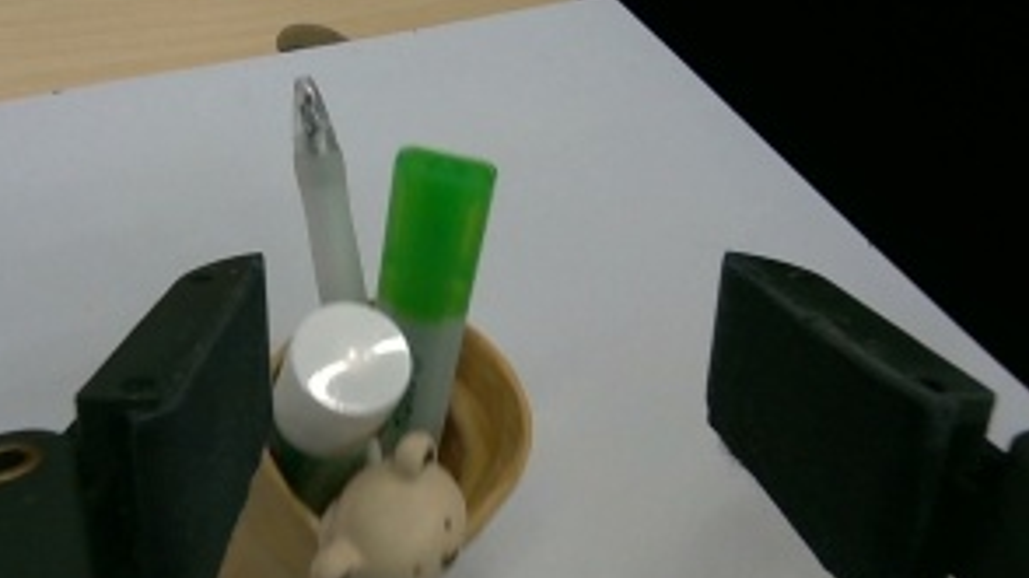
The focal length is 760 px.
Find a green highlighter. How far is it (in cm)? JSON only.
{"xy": [442, 180], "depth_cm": 17.4}
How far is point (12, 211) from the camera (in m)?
0.271
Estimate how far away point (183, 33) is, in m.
0.390
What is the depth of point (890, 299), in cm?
44.9
